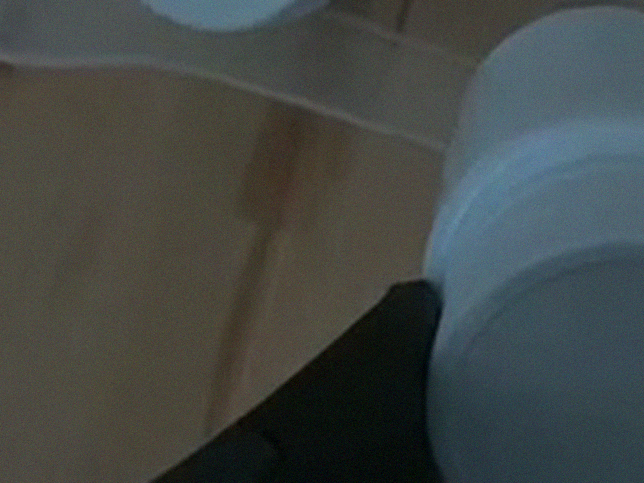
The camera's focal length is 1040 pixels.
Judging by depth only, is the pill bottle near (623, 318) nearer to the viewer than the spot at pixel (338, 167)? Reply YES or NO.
YES
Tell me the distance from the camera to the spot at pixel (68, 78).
26.8 cm
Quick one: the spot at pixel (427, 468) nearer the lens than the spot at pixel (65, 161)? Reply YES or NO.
YES
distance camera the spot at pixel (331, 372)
8.6 cm
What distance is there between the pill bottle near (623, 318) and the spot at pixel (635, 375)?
0.6 cm
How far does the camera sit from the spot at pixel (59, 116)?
27.1 cm
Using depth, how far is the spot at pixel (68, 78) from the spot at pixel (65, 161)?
2.1 cm
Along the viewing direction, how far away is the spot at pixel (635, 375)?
8.7 cm
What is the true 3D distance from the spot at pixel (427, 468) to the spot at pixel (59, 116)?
20.0 cm
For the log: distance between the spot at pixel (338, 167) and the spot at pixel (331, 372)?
18.5 cm
